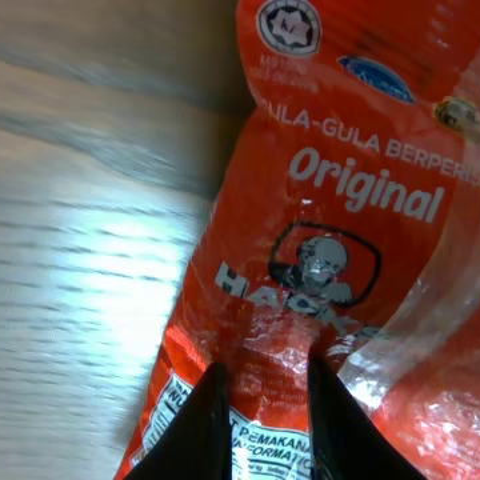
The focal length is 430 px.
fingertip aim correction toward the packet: Right: 4.3 cm, then up: 3.9 cm.
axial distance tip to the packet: 1.9 cm.
